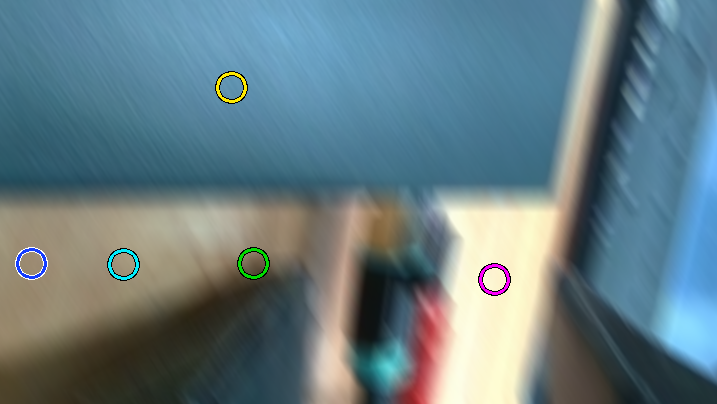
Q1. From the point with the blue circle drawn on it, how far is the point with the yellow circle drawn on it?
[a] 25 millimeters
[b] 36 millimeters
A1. b

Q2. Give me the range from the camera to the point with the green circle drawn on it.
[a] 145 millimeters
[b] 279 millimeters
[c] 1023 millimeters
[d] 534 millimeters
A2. a

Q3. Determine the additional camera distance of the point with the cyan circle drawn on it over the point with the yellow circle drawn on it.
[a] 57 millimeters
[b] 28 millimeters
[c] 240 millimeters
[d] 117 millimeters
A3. b

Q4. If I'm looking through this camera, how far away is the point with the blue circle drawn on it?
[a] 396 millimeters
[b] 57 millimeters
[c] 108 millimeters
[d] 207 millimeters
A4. c

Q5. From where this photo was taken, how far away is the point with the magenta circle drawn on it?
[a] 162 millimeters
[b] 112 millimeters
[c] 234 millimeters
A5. c

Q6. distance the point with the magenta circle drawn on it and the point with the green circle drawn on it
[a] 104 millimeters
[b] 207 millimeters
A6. a

